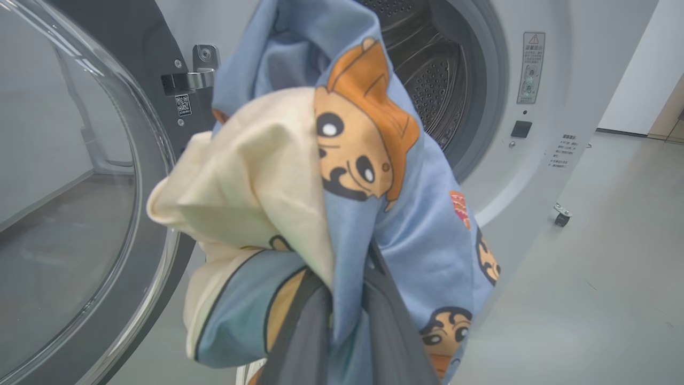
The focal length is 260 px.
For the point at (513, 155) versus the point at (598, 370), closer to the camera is the point at (513, 155).
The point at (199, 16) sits 27.2 centimeters from the camera.
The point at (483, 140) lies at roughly 36.5 centimeters from the camera.
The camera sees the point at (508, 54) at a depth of 30.3 centimeters.
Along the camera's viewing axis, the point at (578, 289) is 79.9 centimeters out.
